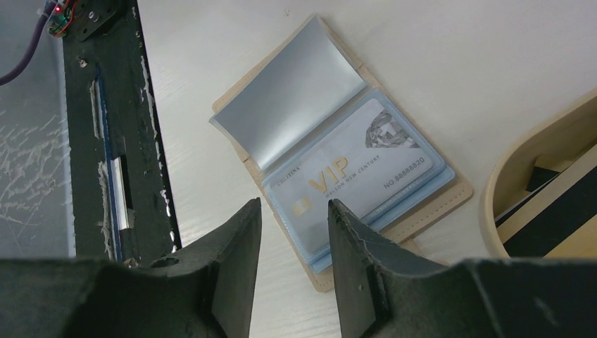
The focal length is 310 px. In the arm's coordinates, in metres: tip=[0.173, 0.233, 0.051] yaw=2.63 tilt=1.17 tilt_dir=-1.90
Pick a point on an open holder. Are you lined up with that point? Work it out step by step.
Open holder: pixel (288, 113)
Going straight down, the gripper lands at: (316, 210)
Error right in the picture ≈ -0.019 m
Error up in the picture ≈ 0.066 m
Picture right, in the arm's axes = (cos(yaw), sin(yaw)) = (cos(2.63), sin(2.63)) = (-0.872, 0.490)
Picture up, in the arm's axes = (-sin(yaw), cos(yaw)) = (-0.490, -0.872)
Move = error right × picture right + error up × picture up = -0.019 × (-0.872, 0.490) + 0.066 × (-0.490, -0.872) = (-0.016, -0.067) m
Goal = tip + move = (0.173, 0.233) + (-0.016, -0.067) = (0.157, 0.166) m
Distance to move = √((-0.016)² + (-0.067)²) = 0.069 m
Lined up (within 0.02 m)? 0.069 ≥ 0.02, so no
